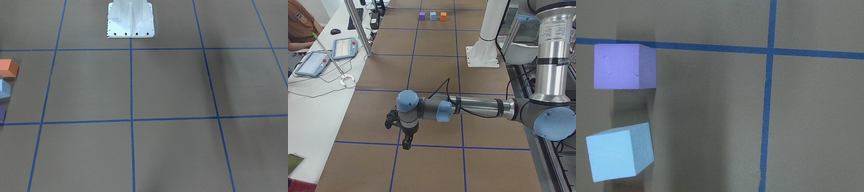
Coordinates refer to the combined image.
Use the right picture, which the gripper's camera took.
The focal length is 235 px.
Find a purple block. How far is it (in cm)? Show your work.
Pixel: (623, 65)
Edge pixels: (625, 44), (625, 89)
Size in the image = 89 − 44 = 45 px
Physical size ≈ 6.0 cm
Depth = focal length × physical size / size in the image = 235 × 6.0 / 45 = 31.3 cm
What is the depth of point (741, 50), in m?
0.365
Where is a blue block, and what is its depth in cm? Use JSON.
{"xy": [620, 152], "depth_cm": 30.4}
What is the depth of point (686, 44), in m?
0.368
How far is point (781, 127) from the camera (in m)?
0.360
